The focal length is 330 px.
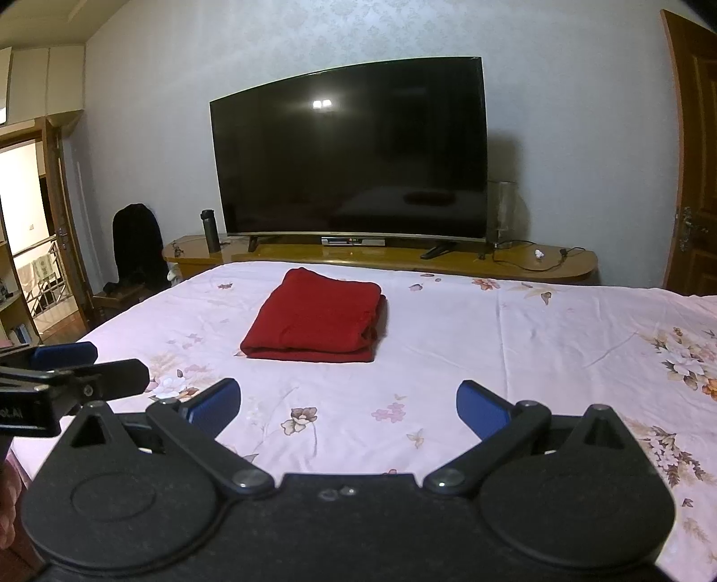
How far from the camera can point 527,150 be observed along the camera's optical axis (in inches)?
46.21

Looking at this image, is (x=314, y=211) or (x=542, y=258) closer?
(x=542, y=258)

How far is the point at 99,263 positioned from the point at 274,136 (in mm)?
2555

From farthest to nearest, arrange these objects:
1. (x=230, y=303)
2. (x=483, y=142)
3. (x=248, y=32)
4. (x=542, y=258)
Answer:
(x=248, y=32) → (x=542, y=258) → (x=483, y=142) → (x=230, y=303)

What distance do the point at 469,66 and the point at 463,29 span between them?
396mm

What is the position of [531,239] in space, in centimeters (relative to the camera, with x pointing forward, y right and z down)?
(133.3, 83.3, -28.0)

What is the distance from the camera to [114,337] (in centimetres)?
59.8

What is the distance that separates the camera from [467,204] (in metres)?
1.122

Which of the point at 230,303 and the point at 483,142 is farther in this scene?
the point at 483,142

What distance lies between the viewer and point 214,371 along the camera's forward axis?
502 millimetres

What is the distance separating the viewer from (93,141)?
1.974 meters

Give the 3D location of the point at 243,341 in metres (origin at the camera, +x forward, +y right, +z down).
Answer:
(0.540, -0.180, 0.070)

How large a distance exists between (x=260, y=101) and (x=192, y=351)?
1140 mm

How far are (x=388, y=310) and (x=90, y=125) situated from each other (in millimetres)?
3073

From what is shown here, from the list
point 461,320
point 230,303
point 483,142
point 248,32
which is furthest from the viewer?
point 248,32

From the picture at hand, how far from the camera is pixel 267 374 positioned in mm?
496

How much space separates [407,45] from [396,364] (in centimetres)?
140.9

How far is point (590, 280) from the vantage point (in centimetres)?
126.6

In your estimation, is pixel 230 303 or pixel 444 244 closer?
pixel 230 303

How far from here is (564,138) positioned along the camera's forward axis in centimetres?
108.0

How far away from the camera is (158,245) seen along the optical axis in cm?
207.9

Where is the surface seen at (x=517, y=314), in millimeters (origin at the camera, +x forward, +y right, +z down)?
(614, 344, 27)

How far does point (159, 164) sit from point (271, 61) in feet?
3.466
